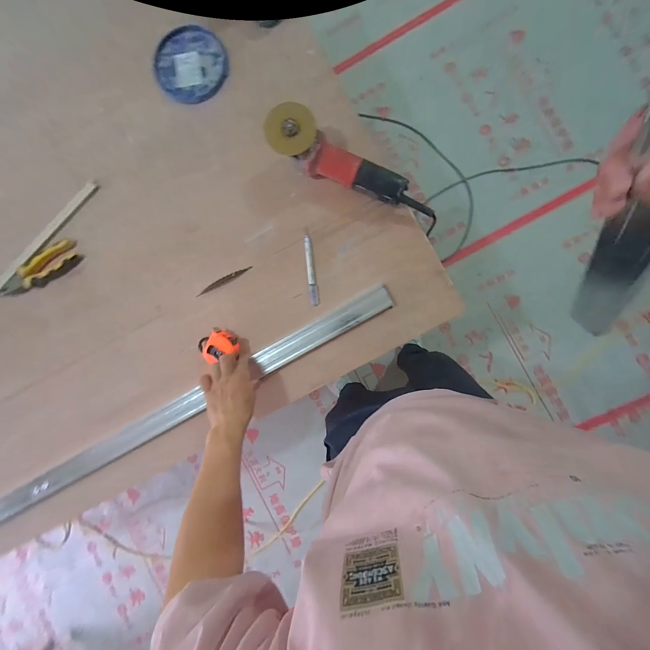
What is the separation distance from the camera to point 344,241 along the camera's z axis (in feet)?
1.910

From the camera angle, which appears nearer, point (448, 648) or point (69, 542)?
point (448, 648)

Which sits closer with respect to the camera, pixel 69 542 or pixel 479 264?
pixel 479 264

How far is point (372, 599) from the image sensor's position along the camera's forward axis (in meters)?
0.180

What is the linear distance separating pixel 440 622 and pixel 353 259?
0.517m

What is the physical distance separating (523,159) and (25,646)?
3.282m

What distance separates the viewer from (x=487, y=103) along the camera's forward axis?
1.248 metres

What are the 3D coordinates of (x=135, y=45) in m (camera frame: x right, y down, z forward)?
(-0.542, -0.798, 0.799)

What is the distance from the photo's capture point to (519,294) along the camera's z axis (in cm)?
122.5

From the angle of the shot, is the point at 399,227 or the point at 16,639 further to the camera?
the point at 16,639

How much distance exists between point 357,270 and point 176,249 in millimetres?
393

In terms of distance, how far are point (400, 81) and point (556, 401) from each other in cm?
159.3

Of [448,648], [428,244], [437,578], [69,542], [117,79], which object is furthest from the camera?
[69,542]

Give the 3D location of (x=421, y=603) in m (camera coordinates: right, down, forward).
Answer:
(0.059, 0.170, 0.171)

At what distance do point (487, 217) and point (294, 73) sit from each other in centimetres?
123.3

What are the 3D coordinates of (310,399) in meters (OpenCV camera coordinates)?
(-0.071, 0.355, 1.332)

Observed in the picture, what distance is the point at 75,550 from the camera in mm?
1320

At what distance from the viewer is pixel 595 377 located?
3.878ft

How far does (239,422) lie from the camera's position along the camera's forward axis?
480mm

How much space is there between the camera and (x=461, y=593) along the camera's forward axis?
0.561 feet

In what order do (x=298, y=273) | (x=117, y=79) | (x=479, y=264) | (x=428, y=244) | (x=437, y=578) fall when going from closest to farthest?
1. (x=437, y=578)
2. (x=428, y=244)
3. (x=298, y=273)
4. (x=117, y=79)
5. (x=479, y=264)

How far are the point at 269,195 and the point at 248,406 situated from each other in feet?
1.404

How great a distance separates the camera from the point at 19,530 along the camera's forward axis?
0.591 metres
